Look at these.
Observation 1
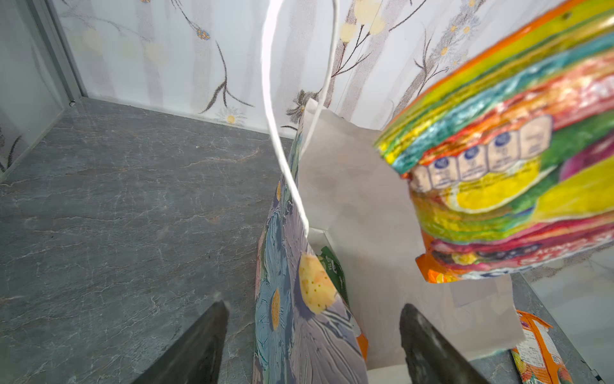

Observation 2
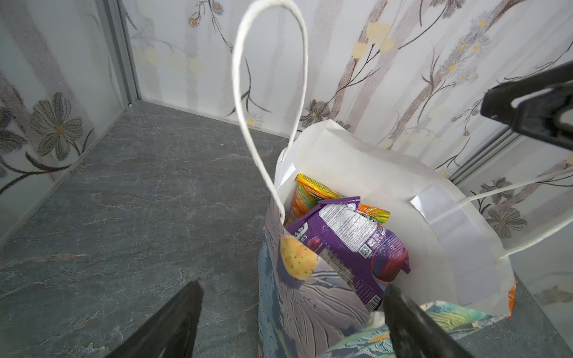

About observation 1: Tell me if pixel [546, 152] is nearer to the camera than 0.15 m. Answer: Yes.
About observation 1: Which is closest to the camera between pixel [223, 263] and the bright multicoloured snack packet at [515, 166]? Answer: The bright multicoloured snack packet at [515, 166] is nearer the lens.
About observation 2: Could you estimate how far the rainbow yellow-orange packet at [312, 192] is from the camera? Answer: 0.279 m or so.
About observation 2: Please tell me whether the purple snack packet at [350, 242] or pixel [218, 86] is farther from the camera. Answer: Pixel [218, 86] is deeper.
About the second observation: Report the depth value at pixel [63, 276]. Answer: 0.265 m.
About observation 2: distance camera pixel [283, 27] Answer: 0.475 m from the camera.
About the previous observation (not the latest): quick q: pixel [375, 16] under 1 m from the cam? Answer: Yes.
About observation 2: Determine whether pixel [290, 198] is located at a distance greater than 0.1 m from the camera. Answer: Yes.
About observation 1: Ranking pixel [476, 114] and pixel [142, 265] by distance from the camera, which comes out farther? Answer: Pixel [142, 265], by depth.
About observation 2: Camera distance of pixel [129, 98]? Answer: About 0.520 m.
